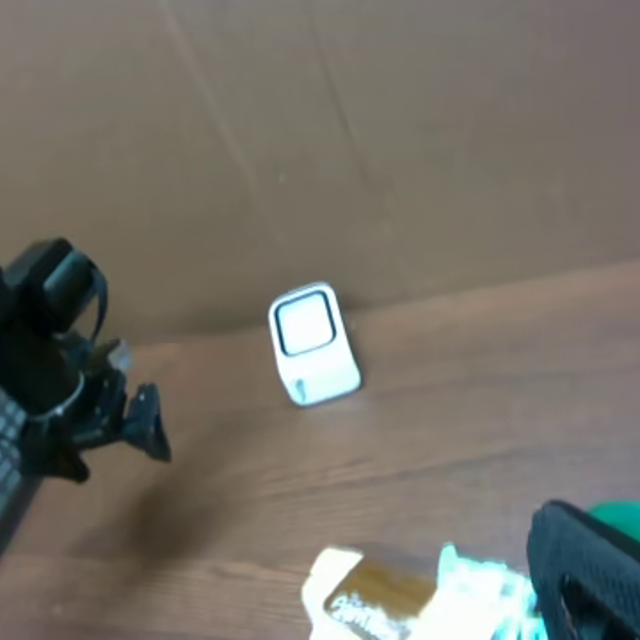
### Determine the physical width of the scanner. In centimetres, please. Tell me briefly.
roughly 8.8cm

### Say which is nearer to the lens: the scanner or the pouch. Tell me briefly.
The pouch.

### What does the scanner measure lengthwise (centimetres)? Tell me briefly.
Probably 14.4cm.

